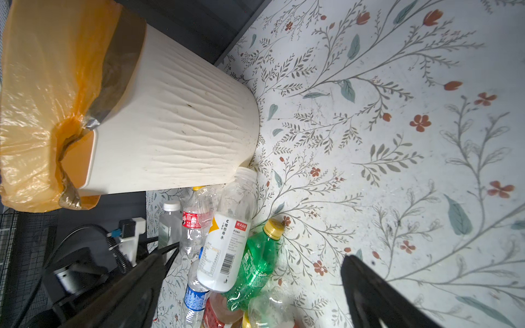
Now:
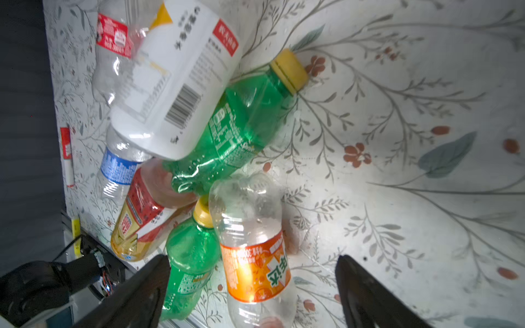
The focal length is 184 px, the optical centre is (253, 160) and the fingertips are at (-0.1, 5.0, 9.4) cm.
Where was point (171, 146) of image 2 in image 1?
[224, 284]
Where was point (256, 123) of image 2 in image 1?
[266, 256]
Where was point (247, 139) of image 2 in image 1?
[260, 270]
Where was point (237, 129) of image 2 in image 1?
[254, 266]
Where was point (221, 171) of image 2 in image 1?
[252, 291]
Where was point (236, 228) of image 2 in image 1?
out of view
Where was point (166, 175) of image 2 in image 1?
[223, 299]
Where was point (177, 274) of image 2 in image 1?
out of view
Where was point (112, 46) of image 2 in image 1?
[190, 225]
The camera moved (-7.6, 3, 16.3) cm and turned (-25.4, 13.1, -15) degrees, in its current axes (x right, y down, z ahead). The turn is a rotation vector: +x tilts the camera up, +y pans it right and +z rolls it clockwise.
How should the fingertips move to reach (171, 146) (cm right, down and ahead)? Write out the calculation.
Match in image 1: (224, 284)
Lens distortion: small, but non-square pixels can throw off triangulation
Depth by eye ≈ 13.5 cm
Right of the camera = (x - centre x) × depth / focal length = (171 - 253) × 13.5 / 184 = -6.0 cm
Down from the camera = (y - centre y) × depth / focal length = (146 - 160) × 13.5 / 184 = -1.0 cm
From the fingertips = (right, down, depth) - fingertips = (-6.0, -1.0, 13.5) - (-0.1, 5.0, 9.4) = (-5.9, -6.0, 4.1) cm
Is that point where the fingertips would close? no
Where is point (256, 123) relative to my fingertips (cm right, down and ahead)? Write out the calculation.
Match in image 1: (266, 256)
Lens distortion: small
With the camera's turn undone = (266, 256) rotated by (25.4, -13.1, 15) degrees = (211, 163)
Parallax in x = 211 - 256 = -45 px
Pixels from centre = 211 - 253 = -42 px
Depth = (focal length × move right - pixels from centre × move ahead) / parallax = (184 × (-7.6) - (-42) × 16.3) / (-45) = (-1398.4 - (-684.6)) / (-45) = -713.8 / (-45) = 15.9 cm
Right of the camera ≈ 0.3 cm
Down from the camera ≈ -3.0 cm
From the fingertips = (right, down, depth) - fingertips = (0.3, -3.0, 15.9) - (-0.1, 5.0, 9.4) = (0.4, -8.0, 6.5) cm
Is that point where the fingertips would close? no
